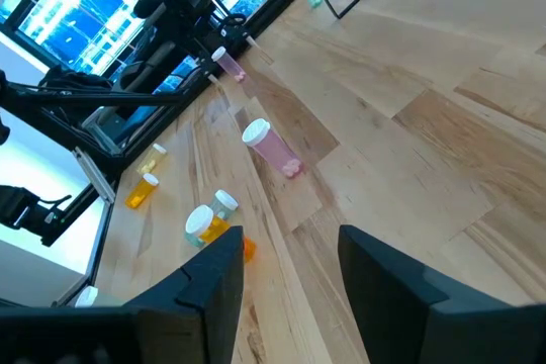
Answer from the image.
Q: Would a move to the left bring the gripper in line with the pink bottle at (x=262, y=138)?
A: Yes
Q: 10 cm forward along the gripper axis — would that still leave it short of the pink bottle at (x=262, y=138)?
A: Yes
